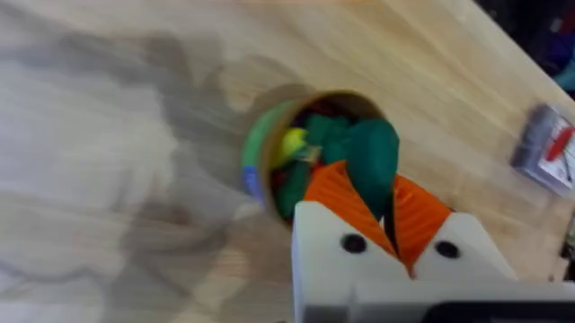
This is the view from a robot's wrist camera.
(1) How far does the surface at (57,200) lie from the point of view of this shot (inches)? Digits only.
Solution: 11.1
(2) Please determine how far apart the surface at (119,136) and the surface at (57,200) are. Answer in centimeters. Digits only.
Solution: 7.3
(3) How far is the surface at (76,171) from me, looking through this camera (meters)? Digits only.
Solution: 0.284
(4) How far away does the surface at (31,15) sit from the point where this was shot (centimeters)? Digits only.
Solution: 25.3
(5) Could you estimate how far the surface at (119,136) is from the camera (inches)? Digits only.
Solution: 11.6
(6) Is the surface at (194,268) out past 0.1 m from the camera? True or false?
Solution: true
